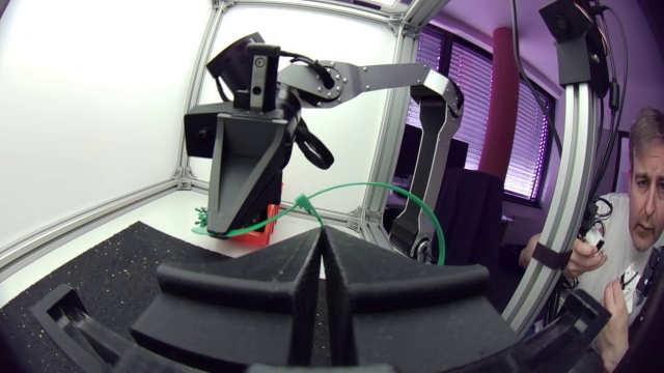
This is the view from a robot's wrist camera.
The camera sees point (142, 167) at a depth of 582 millimeters.
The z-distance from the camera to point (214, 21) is 703 millimeters.
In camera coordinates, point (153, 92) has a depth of 555 millimeters.
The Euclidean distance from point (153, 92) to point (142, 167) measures 234 millimeters.
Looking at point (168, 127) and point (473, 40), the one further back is point (473, 40).
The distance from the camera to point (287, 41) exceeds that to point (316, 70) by 509 millimeters.
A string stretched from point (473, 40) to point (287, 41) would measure 2475 millimeters.
